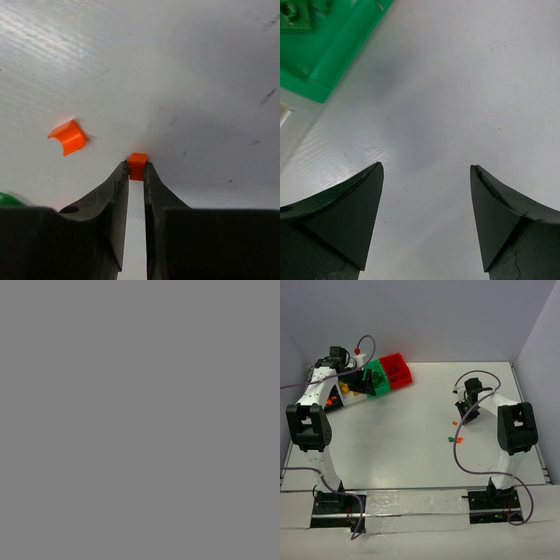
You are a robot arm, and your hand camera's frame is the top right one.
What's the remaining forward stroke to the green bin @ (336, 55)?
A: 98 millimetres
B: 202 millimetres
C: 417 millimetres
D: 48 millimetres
A
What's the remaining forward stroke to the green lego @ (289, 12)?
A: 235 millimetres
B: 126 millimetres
B
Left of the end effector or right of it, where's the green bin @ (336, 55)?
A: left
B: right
A
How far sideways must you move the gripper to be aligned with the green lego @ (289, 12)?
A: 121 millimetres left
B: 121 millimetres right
A
